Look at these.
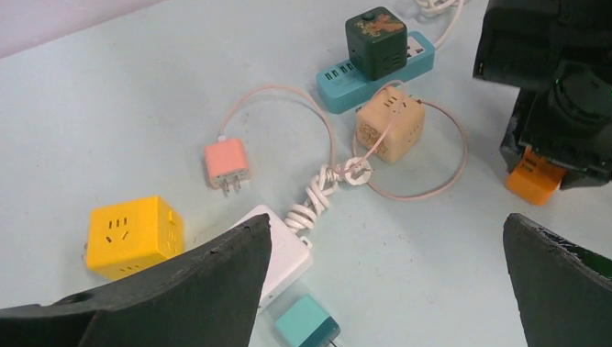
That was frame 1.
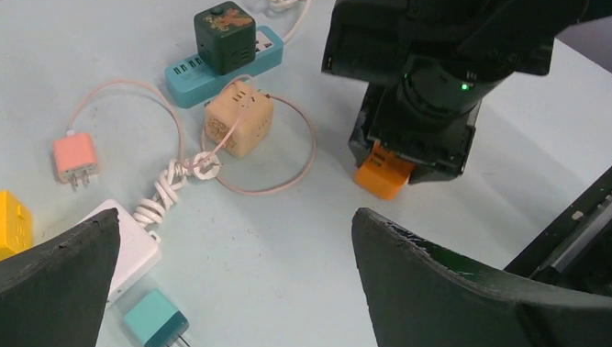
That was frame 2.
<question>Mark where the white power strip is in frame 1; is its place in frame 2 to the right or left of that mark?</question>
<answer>left</answer>
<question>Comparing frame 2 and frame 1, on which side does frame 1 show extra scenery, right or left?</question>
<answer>left</answer>
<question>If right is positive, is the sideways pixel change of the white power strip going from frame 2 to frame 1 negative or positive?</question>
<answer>positive</answer>
